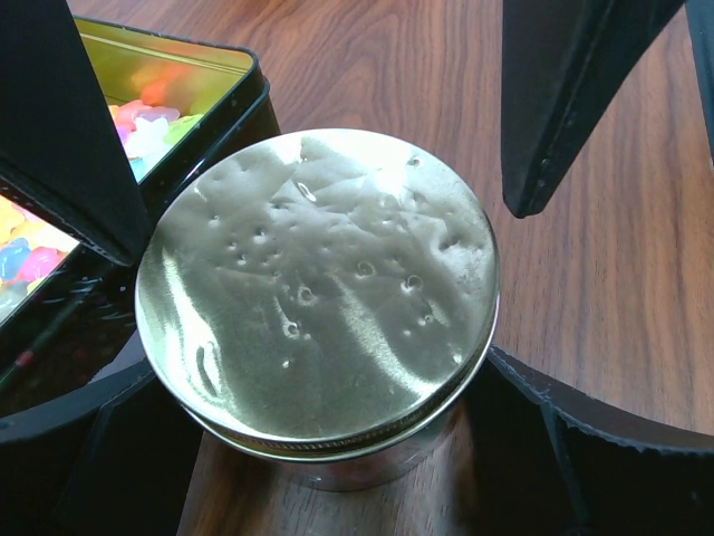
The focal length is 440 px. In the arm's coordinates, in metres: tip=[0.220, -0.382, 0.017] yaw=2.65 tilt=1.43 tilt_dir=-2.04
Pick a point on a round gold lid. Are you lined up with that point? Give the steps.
Round gold lid: at (318, 279)
Where the gripper would land, going straight down: (340, 343)
Error right in the image ≈ 0.006 m, after correcting for the viewing angle (in raw pixels, the point is left of the landing spot)
Error up in the image ≈ -0.011 m, after correcting for the viewing angle (in raw pixels, the point is above the landing spot)
Image right, in the arm's axes = (cos(yaw), sin(yaw)) = (cos(2.65), sin(2.65)) = (-0.882, 0.472)
Image up, in the arm's axes = (-sin(yaw), cos(yaw)) = (-0.472, -0.882)
Move = error right × image right + error up × image up = 0.006 × (-0.882, 0.472) + (-0.011) × (-0.472, -0.882) = (0.000, 0.013) m
Goal = tip + move = (0.220, -0.382) + (0.000, 0.013) = (0.220, -0.369) m
Distance to move = √(0.000² + 0.013²) = 0.013 m
Lined up (within 0.02 m)? 0.013 < 0.02, so yes
